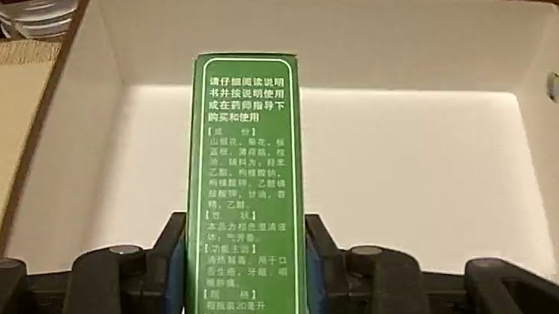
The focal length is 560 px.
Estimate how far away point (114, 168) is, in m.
0.411
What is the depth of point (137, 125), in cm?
43.5
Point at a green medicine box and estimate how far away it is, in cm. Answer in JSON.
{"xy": [245, 238], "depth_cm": 13.4}
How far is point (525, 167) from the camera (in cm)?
39.4
